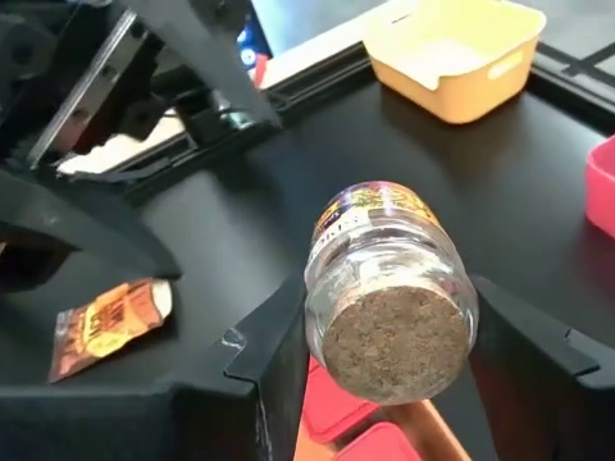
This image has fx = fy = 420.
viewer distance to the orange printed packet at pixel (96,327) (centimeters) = 40.8
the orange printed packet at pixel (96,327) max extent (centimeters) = 12.9
